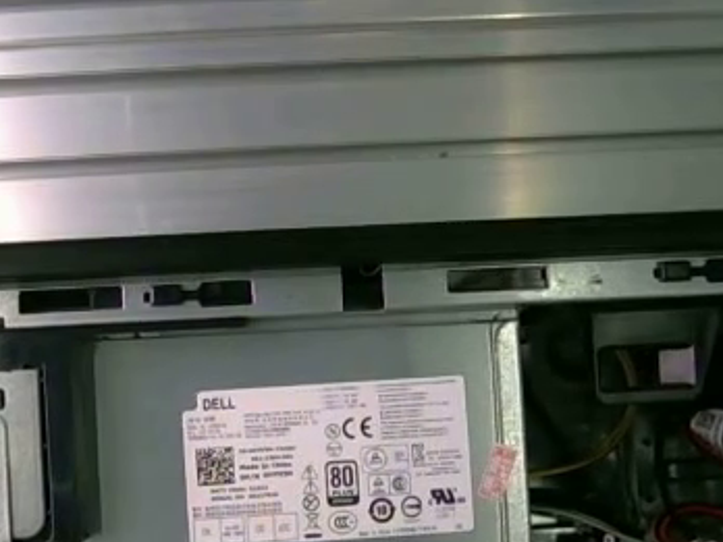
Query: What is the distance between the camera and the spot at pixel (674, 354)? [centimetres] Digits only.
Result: 24.5
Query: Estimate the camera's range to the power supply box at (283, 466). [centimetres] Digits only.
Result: 21.7
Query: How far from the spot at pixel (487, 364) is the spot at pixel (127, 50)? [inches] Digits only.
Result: 9.8
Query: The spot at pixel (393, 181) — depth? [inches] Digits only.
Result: 15.7
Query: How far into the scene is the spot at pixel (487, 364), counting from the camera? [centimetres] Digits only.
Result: 23.0
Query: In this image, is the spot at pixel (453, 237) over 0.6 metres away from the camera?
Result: no
